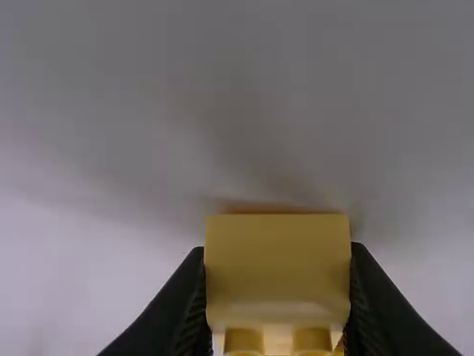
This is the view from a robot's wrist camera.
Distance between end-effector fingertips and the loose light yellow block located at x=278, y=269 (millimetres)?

14

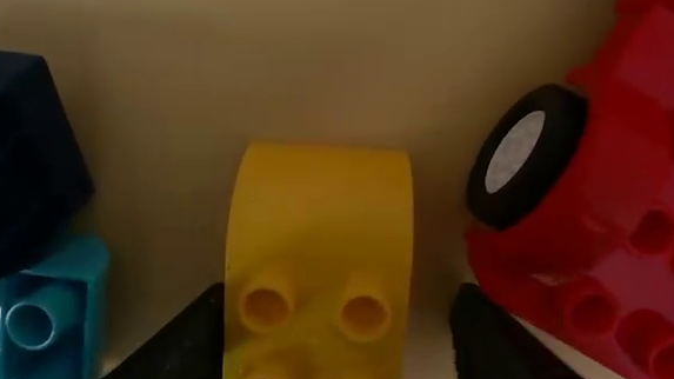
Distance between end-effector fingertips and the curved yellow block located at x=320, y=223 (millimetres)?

28

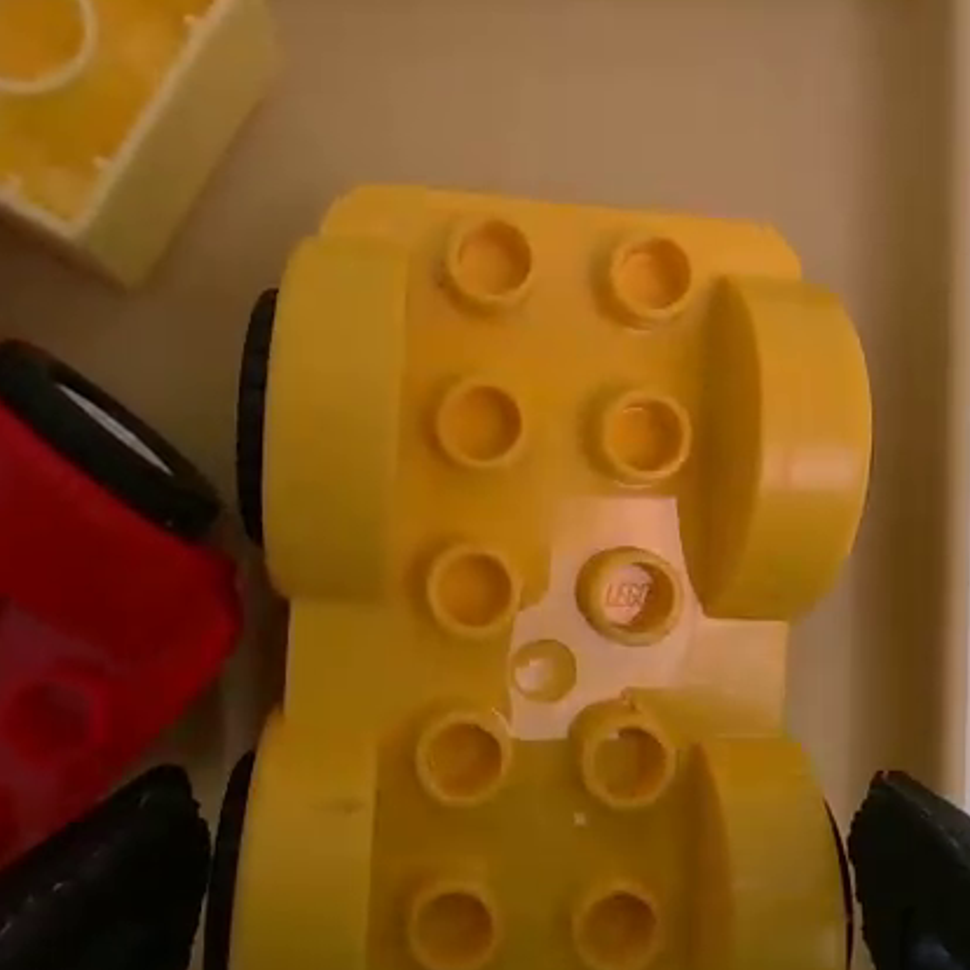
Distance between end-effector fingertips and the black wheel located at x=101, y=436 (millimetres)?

56

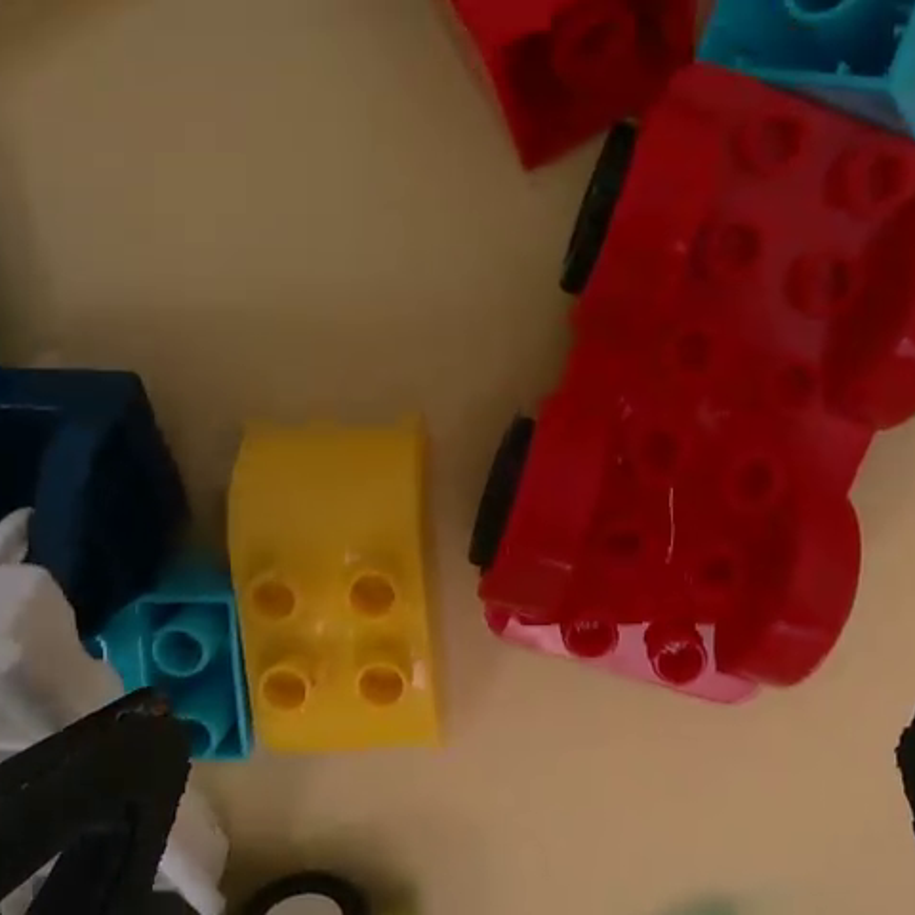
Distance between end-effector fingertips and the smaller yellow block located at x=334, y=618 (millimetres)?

46

